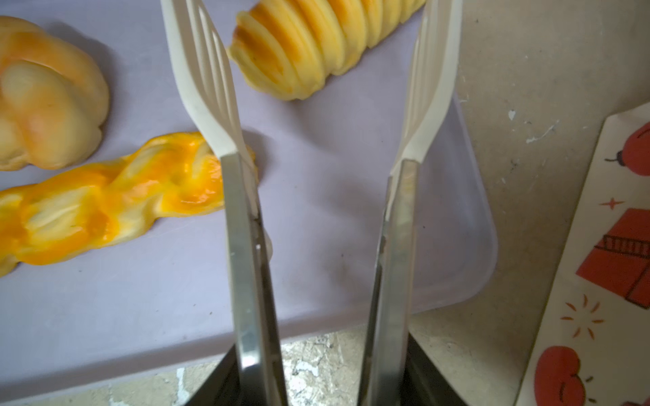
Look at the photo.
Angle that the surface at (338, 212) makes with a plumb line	89°
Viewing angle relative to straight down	8°
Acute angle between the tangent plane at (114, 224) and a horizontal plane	29°
